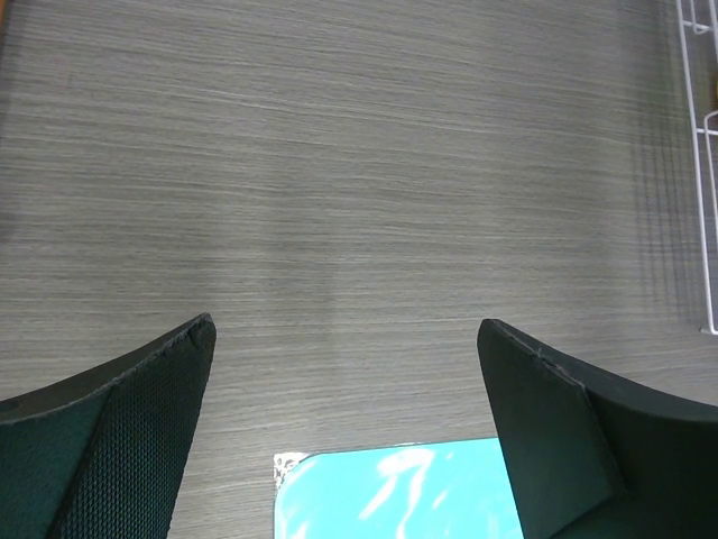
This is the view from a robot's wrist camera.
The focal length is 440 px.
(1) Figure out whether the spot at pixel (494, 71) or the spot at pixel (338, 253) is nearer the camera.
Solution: The spot at pixel (338, 253)
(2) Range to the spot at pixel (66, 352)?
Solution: 266 millimetres
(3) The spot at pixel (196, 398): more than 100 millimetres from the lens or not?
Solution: Yes
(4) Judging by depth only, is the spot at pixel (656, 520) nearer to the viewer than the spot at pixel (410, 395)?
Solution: Yes
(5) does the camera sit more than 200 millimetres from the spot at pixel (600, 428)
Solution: No
